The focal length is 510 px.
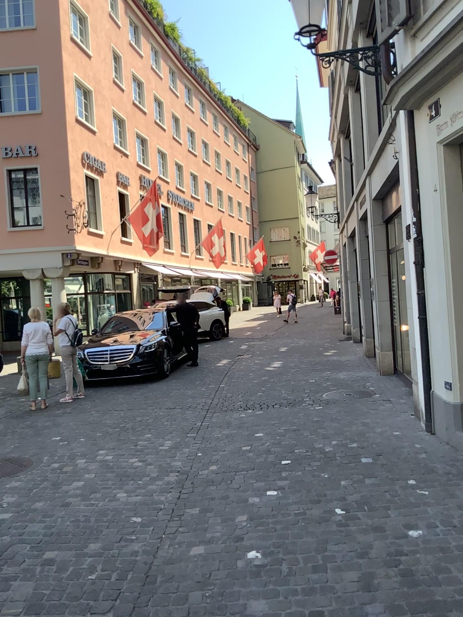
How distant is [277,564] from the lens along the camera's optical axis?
2.94 meters

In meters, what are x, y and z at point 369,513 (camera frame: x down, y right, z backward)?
(1.39, 0.92, -3.45)

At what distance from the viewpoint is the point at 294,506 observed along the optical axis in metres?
3.68

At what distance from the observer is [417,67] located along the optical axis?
175 inches

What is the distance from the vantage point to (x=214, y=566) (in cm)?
298

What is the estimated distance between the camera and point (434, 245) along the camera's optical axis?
4.68 meters

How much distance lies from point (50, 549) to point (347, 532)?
190cm

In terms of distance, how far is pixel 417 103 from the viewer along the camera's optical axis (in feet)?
15.9

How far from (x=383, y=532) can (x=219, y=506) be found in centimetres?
121

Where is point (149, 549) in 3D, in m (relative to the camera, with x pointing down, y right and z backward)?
(1.53, -0.52, -3.24)

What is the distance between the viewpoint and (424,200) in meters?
4.88

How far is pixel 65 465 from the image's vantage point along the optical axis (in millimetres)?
4938

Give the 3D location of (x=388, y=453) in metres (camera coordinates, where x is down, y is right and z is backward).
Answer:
(1.32, 1.41, -4.63)

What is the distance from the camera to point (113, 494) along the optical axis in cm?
419
